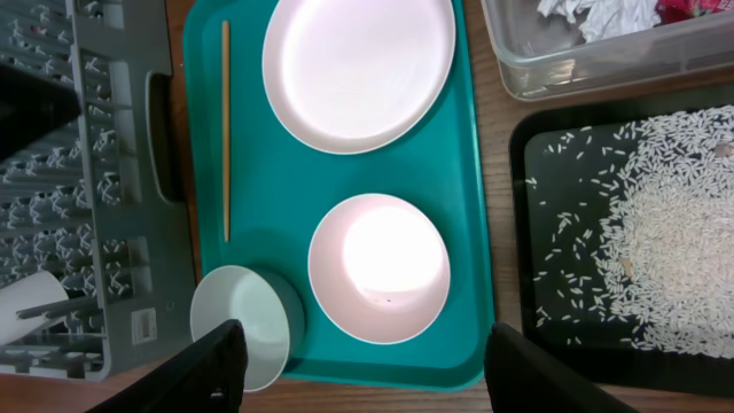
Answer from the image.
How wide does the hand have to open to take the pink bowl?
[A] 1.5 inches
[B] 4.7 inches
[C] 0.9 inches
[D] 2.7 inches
[B]

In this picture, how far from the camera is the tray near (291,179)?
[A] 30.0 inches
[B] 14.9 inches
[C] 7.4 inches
[B]

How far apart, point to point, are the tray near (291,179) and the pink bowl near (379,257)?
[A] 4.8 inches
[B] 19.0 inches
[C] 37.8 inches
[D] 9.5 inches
[A]

